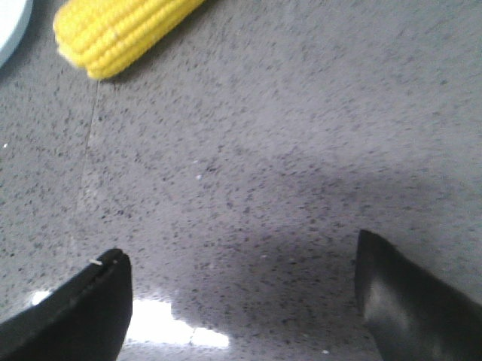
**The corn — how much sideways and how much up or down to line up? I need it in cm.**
left by 8 / up by 7

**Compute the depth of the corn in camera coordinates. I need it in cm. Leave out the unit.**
22

